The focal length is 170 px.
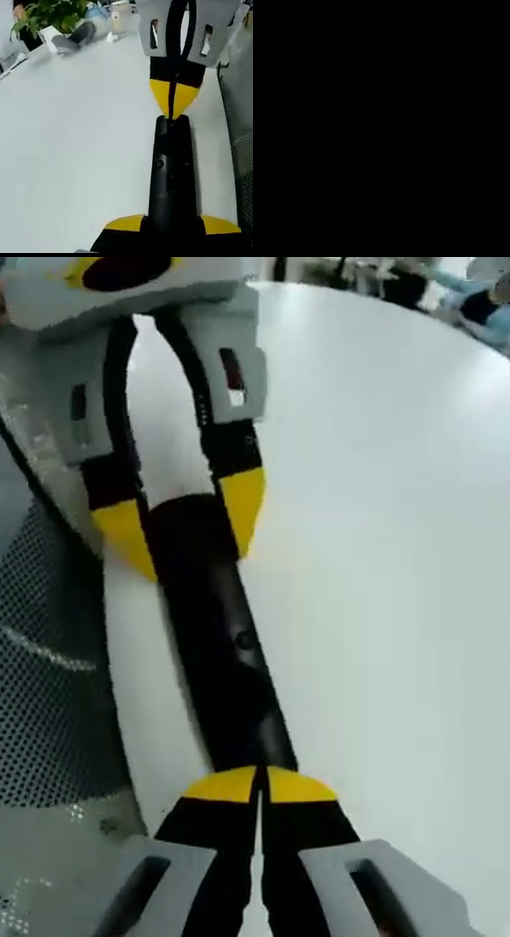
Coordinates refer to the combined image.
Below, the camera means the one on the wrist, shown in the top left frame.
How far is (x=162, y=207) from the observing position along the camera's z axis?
0.367 feet

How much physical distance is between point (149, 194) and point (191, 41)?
0.456 feet

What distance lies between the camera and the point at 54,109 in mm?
287

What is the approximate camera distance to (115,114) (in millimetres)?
236

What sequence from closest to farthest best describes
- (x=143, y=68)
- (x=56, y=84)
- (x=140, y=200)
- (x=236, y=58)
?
(x=140, y=200)
(x=236, y=58)
(x=143, y=68)
(x=56, y=84)

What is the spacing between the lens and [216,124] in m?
0.179

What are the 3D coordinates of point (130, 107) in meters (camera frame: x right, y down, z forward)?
(0.005, -0.027, 0.240)

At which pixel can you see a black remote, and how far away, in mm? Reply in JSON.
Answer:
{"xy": [169, 189], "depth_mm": 127}

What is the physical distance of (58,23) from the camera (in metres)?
0.514

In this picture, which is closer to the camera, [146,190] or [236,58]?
[146,190]

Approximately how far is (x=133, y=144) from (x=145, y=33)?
11.8 centimetres

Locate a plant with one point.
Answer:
(59, 5)

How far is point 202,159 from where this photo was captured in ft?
0.499

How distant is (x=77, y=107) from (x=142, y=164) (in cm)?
16.0

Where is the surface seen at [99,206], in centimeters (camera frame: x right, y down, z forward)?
(-3.0, 7.5, 14.6)

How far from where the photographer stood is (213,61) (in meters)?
0.115

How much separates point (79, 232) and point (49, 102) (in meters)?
0.260

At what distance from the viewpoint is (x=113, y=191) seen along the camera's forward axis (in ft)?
0.505

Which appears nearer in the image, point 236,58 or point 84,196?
point 84,196
